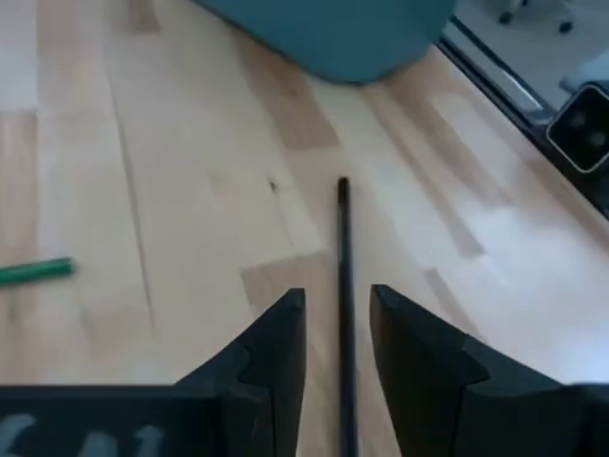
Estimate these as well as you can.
> Depth to the spot at [527, 363], please. I need it in mm. Roughly is fine. Format: JSON
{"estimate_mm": 195}
> Find the real distance, not the image one, between the spot at [570, 118] and the spot at [241, 245]. I need it in mm. Roughly is fine. Format: JSON
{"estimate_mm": 232}
> Can you measure the spot at [527, 363] to the spot at [45, 366]? I need it in mm. Roughly is fine. Format: JSON
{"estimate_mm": 213}
